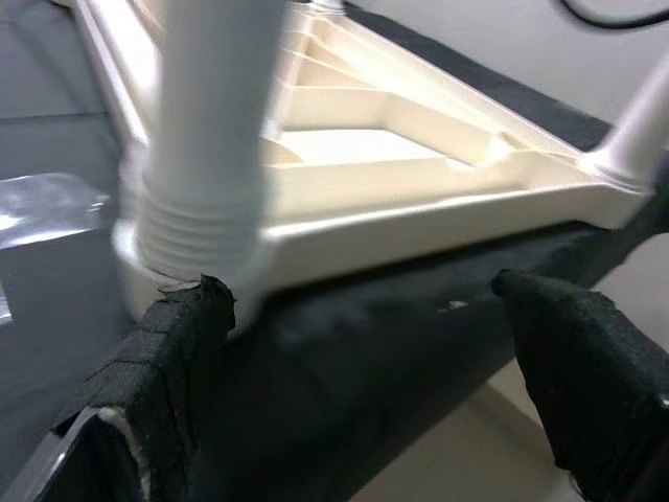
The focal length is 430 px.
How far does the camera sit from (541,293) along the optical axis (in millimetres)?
89

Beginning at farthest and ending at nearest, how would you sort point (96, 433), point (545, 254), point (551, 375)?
point (545, 254)
point (551, 375)
point (96, 433)

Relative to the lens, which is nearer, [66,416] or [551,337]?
[66,416]

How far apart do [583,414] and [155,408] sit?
0.07 m

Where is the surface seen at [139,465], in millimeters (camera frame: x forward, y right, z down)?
(61, -29, 32)

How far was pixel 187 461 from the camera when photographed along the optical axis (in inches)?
3.08

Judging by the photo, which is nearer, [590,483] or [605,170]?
[590,483]

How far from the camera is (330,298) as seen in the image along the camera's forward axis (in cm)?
19.5

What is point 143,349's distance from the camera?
0.225ft

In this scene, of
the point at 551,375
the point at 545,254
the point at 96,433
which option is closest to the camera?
the point at 96,433

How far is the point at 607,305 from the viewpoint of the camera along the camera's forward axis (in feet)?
0.25

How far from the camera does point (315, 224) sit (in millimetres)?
167

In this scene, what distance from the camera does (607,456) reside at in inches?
2.59

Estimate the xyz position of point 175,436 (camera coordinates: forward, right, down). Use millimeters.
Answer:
(72, -27, 32)

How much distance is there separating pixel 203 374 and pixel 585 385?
70 millimetres

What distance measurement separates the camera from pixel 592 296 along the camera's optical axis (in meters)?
0.08

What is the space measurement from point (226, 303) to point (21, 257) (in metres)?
0.11

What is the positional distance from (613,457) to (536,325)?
1.12 inches

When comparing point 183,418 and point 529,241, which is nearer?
point 183,418

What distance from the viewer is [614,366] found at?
0.07 meters

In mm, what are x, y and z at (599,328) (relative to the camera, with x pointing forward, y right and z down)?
(72, 45, 13)
